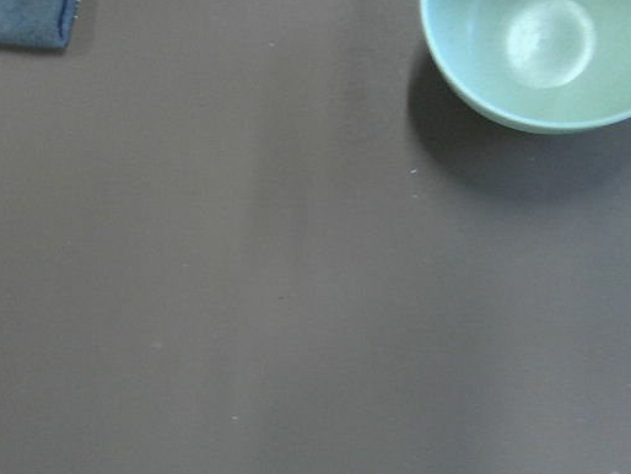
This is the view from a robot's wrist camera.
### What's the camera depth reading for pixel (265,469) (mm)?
319

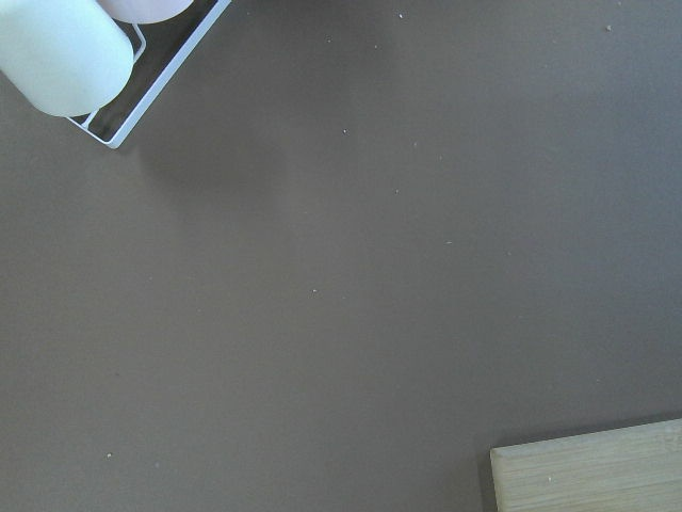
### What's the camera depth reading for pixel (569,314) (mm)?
409

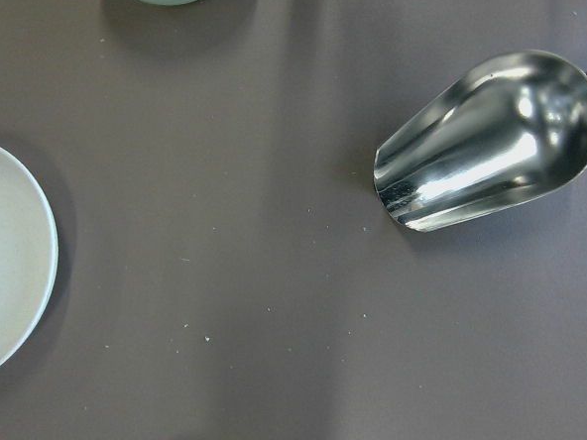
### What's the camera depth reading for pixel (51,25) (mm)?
392

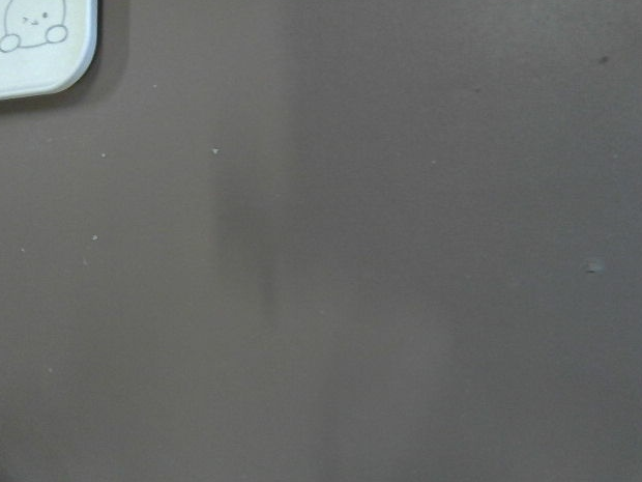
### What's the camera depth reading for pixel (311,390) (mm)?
256

